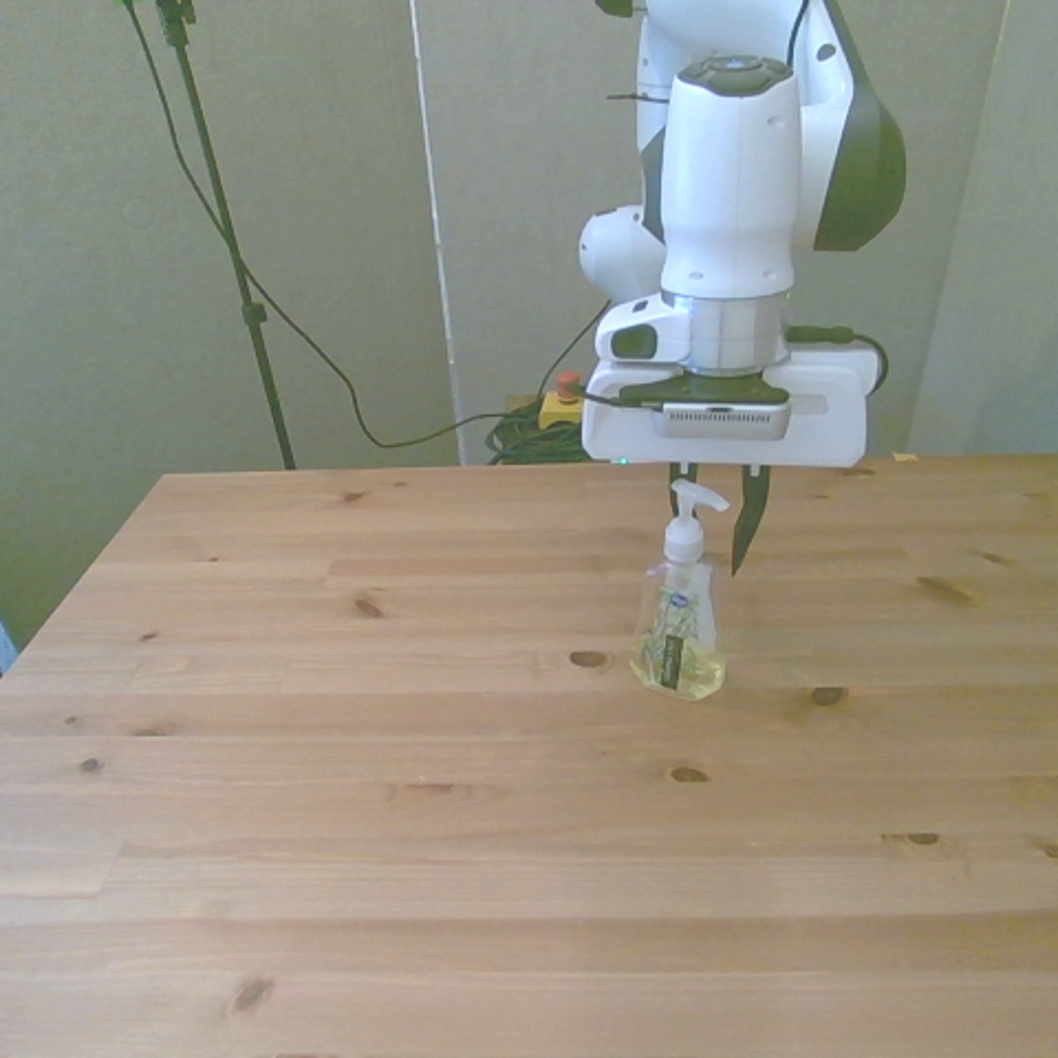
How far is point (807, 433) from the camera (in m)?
0.59
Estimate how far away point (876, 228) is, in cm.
60.0
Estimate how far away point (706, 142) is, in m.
0.50
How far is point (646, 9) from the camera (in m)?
0.72
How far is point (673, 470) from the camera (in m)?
0.64
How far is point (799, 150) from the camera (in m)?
0.52
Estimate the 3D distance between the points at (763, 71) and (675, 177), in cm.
7.3
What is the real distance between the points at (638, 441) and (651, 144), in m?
0.20
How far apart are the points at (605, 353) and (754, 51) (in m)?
0.32
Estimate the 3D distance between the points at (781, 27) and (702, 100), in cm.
23.7
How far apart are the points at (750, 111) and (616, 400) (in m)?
0.20
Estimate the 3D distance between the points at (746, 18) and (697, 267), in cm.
28.2
